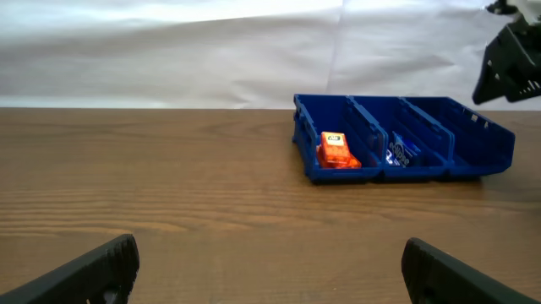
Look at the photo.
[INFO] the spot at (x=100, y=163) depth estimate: 41.7 centimeters
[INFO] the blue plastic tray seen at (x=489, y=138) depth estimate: 41.2 centimeters
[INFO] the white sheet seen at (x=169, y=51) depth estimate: 52.9 centimeters
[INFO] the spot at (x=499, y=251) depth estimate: 31.5 centimeters
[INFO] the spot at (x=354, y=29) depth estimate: 53.3 centimeters
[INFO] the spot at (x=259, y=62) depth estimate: 55.3 centimeters
